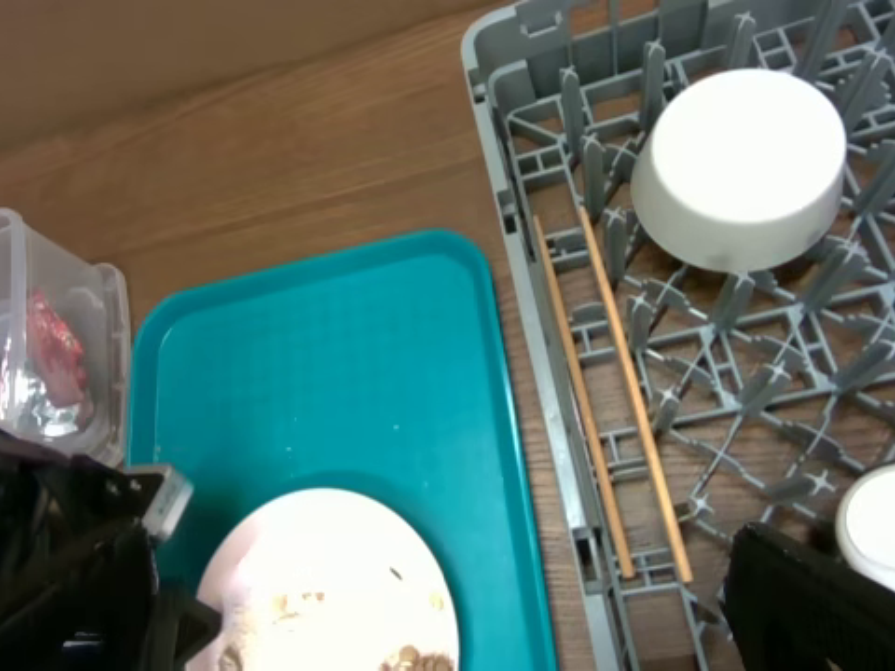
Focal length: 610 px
**Question:** What three-part shift, in the hand's frame, reaches the white bowl near (735, 179)?
1. left by 158 mm, then up by 12 mm, then forward by 259 mm
2. right by 158 mm, then up by 12 mm, then forward by 259 mm
**Answer:** 2

**Question:** Is the tool tip left of the teal tray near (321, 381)?
1. No
2. Yes
**Answer:** 1

**Question:** distance gripper fingertips→the grey rack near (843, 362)?
1. 574 mm
2. 355 mm
**Answer:** 2

**Question:** I need the approach-axis distance from the fingertips to the teal tray.
1. 329 mm
2. 623 mm
3. 174 mm
**Answer:** 1

